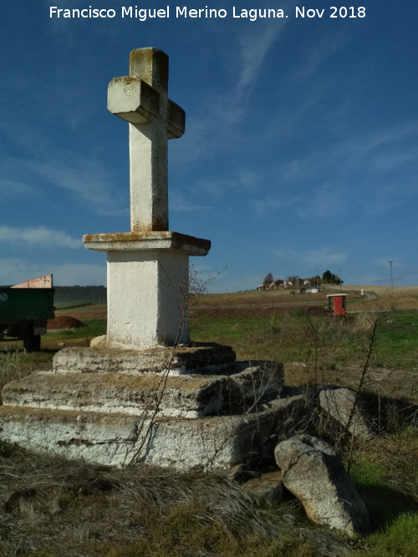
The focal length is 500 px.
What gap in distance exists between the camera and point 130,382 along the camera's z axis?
3.74m

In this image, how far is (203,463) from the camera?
3.26 metres

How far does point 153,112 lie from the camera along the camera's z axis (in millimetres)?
4215

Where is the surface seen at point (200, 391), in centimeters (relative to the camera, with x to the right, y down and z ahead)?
(-6, 78, 348)

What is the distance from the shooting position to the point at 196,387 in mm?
3504

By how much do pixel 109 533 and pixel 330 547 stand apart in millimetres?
1190

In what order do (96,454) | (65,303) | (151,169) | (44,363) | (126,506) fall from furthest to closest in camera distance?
(65,303)
(44,363)
(151,169)
(96,454)
(126,506)

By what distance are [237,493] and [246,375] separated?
1288 millimetres

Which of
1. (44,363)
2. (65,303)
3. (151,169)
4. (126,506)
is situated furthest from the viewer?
(65,303)

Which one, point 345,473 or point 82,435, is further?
point 82,435

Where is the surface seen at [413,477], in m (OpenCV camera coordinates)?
(1.60, 1.56, 3.93)

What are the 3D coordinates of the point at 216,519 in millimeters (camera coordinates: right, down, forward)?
(39, 1320, 2744)

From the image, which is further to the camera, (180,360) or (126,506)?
(180,360)

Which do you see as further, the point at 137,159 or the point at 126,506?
the point at 137,159

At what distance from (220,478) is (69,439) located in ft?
4.08

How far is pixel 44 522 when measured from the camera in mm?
2771

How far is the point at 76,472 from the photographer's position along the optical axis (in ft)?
10.6

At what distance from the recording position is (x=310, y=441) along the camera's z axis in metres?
3.42

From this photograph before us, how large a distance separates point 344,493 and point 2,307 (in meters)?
11.5

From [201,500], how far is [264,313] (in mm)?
18377

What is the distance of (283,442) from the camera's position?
10.5 ft

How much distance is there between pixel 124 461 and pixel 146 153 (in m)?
2.46

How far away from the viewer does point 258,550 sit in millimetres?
2559
